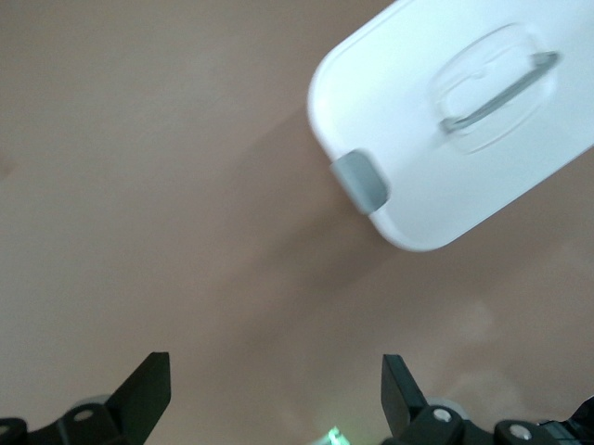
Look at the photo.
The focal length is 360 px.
tip-to-thin grey handle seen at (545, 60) offset ... 10.0 inches to the right, then 8.3 inches up, then 8.3 inches forward
